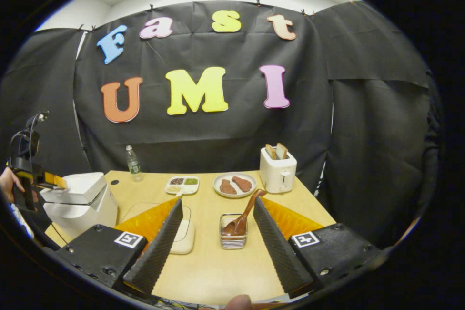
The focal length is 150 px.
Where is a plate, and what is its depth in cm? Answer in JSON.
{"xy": [227, 175], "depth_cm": 76.1}
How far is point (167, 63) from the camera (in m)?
0.784
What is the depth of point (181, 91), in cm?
83.9
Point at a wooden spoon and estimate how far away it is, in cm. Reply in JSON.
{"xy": [233, 229], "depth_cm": 33.6}
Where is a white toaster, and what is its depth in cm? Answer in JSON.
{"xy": [278, 170], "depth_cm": 56.1}
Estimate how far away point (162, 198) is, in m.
0.606
